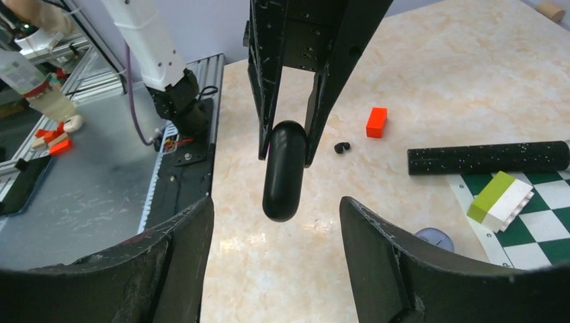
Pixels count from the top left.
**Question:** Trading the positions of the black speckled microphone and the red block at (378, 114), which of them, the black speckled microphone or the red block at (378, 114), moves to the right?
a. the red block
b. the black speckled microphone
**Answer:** a

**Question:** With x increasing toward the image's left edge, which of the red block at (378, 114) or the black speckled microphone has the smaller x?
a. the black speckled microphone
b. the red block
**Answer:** a

